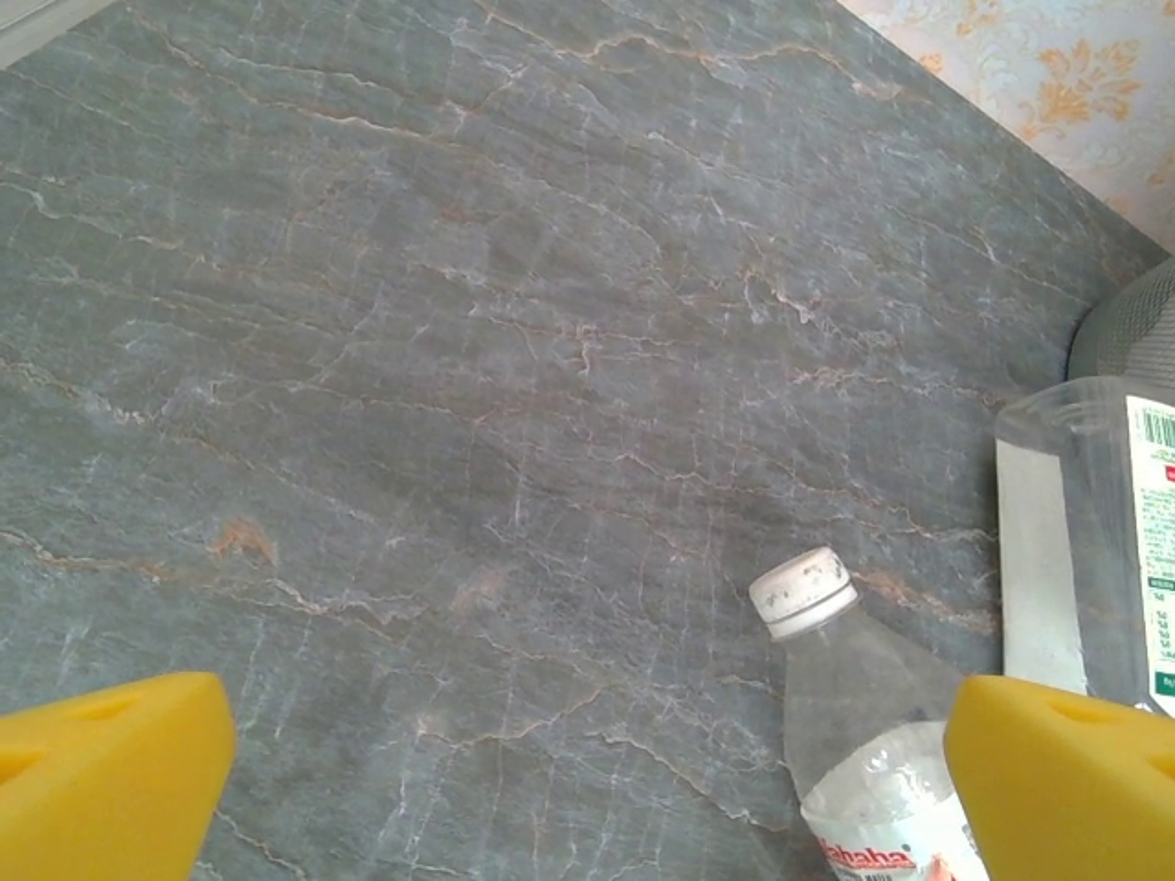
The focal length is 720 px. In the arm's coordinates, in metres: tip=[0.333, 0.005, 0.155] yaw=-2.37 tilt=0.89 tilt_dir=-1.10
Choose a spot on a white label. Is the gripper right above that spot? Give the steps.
White label: at (1152, 421)
Going straight down, the gripper lands at: (429, 722)
Offset right in the picture ≈ 0.250 m
Offset up in the picture ≈ 0.105 m
Picture right, in the arm's axes = (cos(yaw), sin(yaw)) = (cos(-2.37), sin(-2.37)) = (-0.717, -0.697)
Picture up, in the arm's axes = (-sin(yaw), cos(yaw)) = (0.697, -0.717)
Move = offset right · picture right + offset up · picture up = 0.250 · (-0.717, -0.697) + 0.105 · (0.697, -0.717) = (-0.106, -0.250) m
Target = tip + move = (0.333, 0.005) + (-0.106, -0.250) = (0.227, -0.245) m
Distance to move = √((-0.106)² + (-0.250)²) = 0.272 m
Lined up (within 0.02 m)? 0.272 ≥ 0.02, so no
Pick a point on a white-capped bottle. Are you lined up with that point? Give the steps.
White-capped bottle: at (867, 696)
Going straight down, the gripper lands at: (429, 722)
Offset right in the picture ≈ 0.121 m
Offset up in the picture ≈ 0.007 m
Picture right, in the arm's axes = (cos(yaw), sin(yaw)) = (cos(-2.37), sin(-2.37)) = (-0.717, -0.697)
Picture up, in the arm's axes = (-sin(yaw), cos(yaw)) = (0.697, -0.717)
Move = offset right · picture right + offset up · picture up = 0.121 · (-0.717, -0.697) + 0.007 · (0.697, -0.717) = (-0.082, -0.089) m
Target = tip + move = (0.333, 0.005) + (-0.082, -0.089) = (0.251, -0.084) m
Distance to move = √((-0.082)² + (-0.089)²) = 0.121 m
Lined up (within 0.02 m)? 0.121 ≥ 0.02, so no
